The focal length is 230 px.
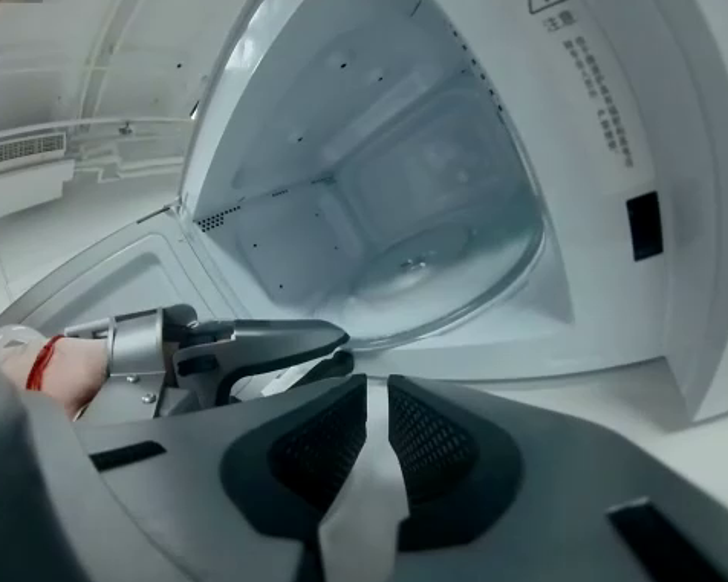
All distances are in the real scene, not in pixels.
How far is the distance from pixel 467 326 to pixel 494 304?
2.1 centimetres

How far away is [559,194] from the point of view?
55 mm

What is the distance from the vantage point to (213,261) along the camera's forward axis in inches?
9.28

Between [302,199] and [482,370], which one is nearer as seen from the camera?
[482,370]

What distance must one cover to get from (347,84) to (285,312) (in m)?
0.269

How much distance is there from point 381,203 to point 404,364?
0.305 meters

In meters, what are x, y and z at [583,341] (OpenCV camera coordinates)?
(0.092, 0.024, 0.074)

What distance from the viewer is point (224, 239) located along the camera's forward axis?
0.246m

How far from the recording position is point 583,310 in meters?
0.069

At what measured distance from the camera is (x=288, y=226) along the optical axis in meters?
0.325

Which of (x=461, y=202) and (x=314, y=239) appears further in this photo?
(x=314, y=239)

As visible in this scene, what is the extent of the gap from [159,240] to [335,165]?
28.0 centimetres

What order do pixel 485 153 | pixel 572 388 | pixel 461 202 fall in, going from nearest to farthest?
pixel 572 388 < pixel 485 153 < pixel 461 202

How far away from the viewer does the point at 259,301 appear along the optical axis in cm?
27.0

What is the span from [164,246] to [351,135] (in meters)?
0.277

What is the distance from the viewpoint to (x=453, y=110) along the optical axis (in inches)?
9.14

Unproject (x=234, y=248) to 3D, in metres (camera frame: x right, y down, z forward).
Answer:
(-0.156, -0.049, 0.256)

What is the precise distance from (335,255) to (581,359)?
13.81 inches

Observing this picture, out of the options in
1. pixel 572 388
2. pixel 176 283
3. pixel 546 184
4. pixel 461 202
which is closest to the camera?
pixel 546 184

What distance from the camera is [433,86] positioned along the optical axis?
0.681 feet

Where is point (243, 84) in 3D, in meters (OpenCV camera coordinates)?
(-0.067, -0.110, 0.090)

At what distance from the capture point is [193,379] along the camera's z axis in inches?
4.47

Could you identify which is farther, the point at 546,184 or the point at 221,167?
the point at 221,167
